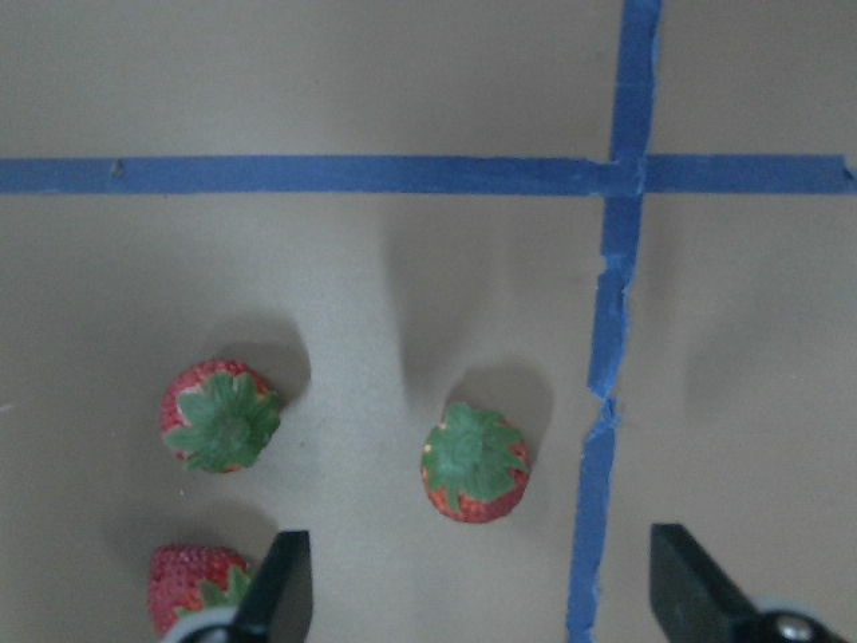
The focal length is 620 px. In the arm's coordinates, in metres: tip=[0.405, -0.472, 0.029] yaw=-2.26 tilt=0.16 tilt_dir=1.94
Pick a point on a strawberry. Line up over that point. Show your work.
Strawberry: pixel (474, 469)
Spot straight below the gripper: (478, 532)
Error right in the picture ~ -0.001 m
Error up in the picture ~ 0.019 m
Picture right, in the arm's axes = (cos(yaw), sin(yaw)) = (cos(-2.26), sin(-2.26)) = (-0.636, -0.772)
Picture up, in the arm's axes = (-sin(yaw), cos(yaw)) = (0.772, -0.636)
Move = error right * picture right + error up * picture up = -0.001 * (-0.636, -0.772) + 0.019 * (0.772, -0.636) = (0.015, -0.011) m
Target = tip + move = (0.405, -0.472) + (0.015, -0.011) = (0.420, -0.483) m
Length of the move = sqrt(0.015**2 + (-0.011)**2) = 0.019 m
Lined up before the move (within 0.02 m)? 0.019 < 0.02, so yes
